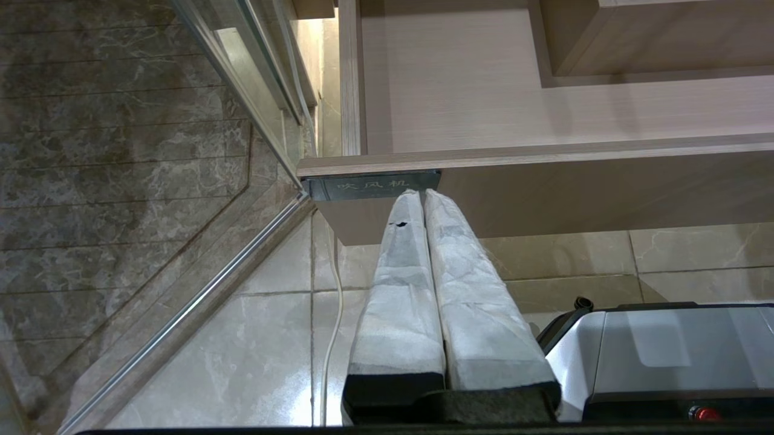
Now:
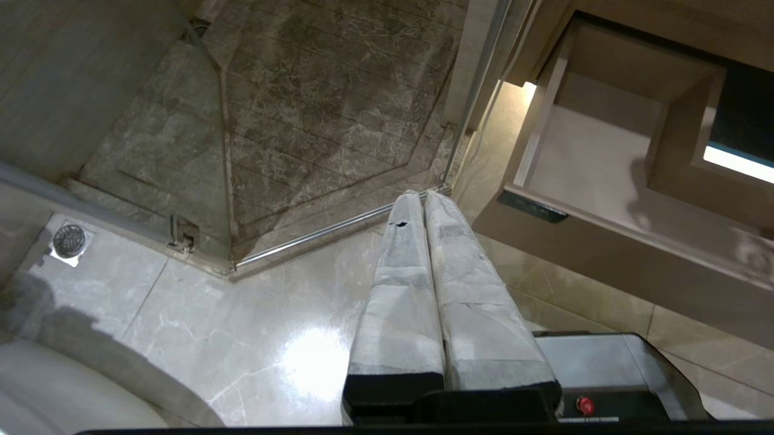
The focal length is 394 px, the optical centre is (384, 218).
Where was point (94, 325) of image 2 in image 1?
out of view
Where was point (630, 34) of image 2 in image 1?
out of view
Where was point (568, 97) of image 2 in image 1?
out of view
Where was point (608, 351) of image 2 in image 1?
[689, 335]
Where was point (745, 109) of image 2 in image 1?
out of view
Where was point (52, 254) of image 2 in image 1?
out of view
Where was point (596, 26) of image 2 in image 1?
out of view
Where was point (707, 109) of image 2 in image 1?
out of view
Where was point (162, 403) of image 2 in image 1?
out of view
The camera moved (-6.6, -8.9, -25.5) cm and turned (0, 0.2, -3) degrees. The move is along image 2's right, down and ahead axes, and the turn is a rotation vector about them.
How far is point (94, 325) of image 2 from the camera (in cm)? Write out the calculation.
Same point in image 1: out of view, so can't triangulate
Depth ~ 87.1 cm
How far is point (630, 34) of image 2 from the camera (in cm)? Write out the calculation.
Same point in image 1: out of view, so can't triangulate
Depth ~ 67.0 cm
